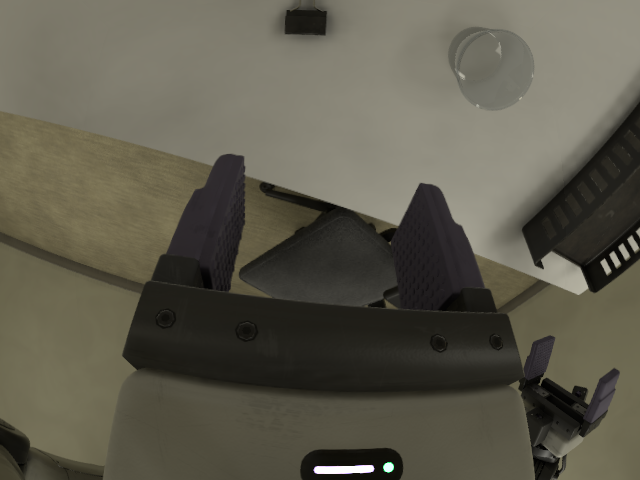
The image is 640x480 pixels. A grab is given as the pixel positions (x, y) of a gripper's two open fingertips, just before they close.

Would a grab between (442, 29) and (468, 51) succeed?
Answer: Yes

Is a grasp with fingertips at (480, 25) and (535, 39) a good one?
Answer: No

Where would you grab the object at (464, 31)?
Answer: [[440, 32], [469, 49]]

